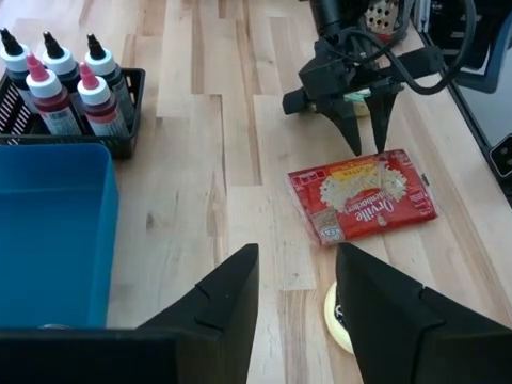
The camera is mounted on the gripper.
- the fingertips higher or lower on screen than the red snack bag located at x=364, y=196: lower
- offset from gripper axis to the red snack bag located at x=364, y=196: 100 millimetres right / 84 millimetres down
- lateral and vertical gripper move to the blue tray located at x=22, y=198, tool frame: 277 millimetres left / 75 millimetres down
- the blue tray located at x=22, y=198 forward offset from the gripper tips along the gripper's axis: 249 millimetres
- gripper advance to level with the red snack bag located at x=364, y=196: 282 millimetres
